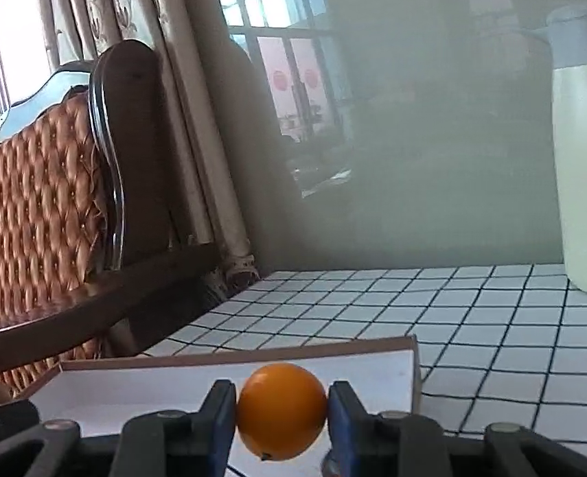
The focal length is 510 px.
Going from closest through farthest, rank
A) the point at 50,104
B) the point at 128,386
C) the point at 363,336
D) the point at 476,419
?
the point at 476,419, the point at 128,386, the point at 363,336, the point at 50,104

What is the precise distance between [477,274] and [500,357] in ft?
0.657

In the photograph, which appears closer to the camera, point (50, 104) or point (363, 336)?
point (363, 336)

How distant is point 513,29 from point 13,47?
135.5 cm

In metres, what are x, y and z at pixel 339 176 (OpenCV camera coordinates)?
(0.064, -0.087, 0.710)

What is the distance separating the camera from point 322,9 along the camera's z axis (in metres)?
0.650

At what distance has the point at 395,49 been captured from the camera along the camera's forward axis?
61.3 centimetres

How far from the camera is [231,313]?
632 mm

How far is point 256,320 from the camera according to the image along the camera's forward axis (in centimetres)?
59.0

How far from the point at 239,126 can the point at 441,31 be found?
0.347 metres

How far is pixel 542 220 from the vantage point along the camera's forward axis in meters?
0.563

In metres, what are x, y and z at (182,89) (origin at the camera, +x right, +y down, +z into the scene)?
(-0.169, -0.232, 0.757)

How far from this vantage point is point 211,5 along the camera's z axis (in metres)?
0.749

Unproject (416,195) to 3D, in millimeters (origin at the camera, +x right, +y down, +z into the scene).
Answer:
(159, -57, 652)

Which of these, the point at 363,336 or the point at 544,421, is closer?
the point at 544,421

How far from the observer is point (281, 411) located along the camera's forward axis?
126 mm

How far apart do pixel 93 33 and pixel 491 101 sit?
655 millimetres

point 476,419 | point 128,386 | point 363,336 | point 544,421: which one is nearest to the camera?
point 544,421

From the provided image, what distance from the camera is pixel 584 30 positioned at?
0.375 m

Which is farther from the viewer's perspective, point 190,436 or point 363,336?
point 363,336

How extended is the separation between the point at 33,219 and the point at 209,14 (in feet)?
1.493

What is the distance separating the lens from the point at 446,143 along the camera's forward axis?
24.07 inches

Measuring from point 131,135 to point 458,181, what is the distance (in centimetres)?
46.1
